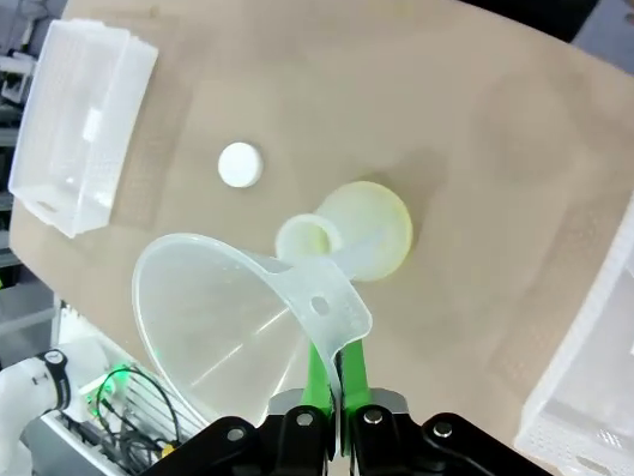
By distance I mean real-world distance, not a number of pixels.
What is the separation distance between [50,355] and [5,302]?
1.970 metres

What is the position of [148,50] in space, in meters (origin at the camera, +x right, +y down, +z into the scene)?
(-0.229, -0.256, 0.524)

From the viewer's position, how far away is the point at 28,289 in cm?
202.7

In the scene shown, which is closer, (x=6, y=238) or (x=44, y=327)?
(x=6, y=238)

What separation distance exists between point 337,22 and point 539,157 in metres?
0.267

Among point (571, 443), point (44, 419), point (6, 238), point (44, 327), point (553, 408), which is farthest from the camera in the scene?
point (44, 327)

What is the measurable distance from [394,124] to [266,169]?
0.515ft

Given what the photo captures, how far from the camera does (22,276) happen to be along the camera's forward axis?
6.672ft

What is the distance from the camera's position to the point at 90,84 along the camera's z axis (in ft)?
1.994

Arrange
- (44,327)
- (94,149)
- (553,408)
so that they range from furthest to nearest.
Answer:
(44,327) > (94,149) > (553,408)

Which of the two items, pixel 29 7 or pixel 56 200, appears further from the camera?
pixel 29 7

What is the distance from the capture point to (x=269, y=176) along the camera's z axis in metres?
0.501

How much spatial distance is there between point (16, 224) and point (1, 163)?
4.965 ft

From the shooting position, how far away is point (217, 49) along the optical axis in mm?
514

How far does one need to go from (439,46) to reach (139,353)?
57.8 cm

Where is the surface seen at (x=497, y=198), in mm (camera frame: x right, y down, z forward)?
(183, -41, 413)

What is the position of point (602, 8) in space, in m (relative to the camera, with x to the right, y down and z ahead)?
(0.906, -0.743, 1.038)

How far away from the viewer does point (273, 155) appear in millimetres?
497

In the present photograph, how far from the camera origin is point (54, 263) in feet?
2.185

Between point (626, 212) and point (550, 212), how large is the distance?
85 millimetres

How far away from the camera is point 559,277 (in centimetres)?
39.5

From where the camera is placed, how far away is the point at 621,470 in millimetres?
337

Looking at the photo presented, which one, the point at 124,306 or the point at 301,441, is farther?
the point at 124,306
